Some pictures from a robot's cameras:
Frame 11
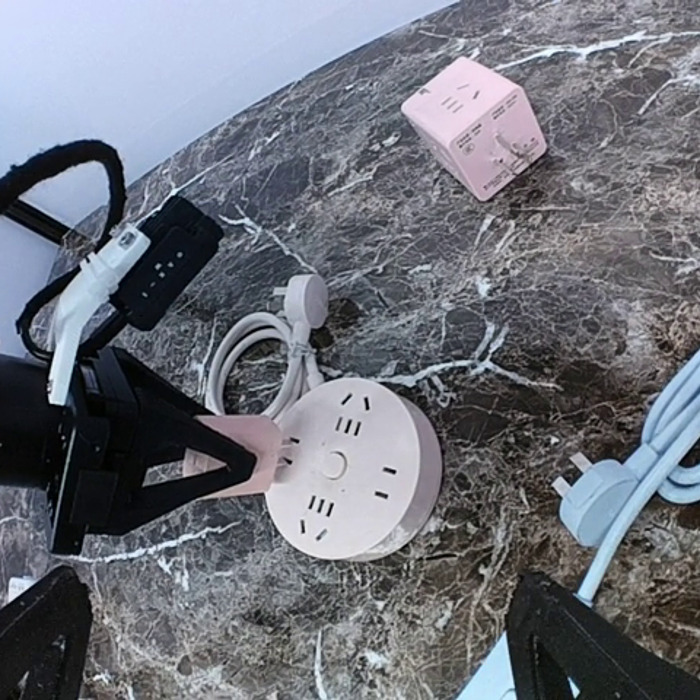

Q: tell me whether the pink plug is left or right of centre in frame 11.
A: Right
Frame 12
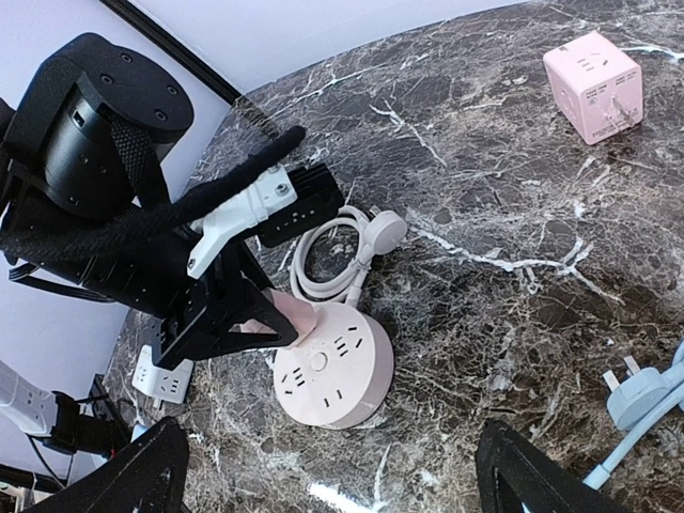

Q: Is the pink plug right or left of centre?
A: Right
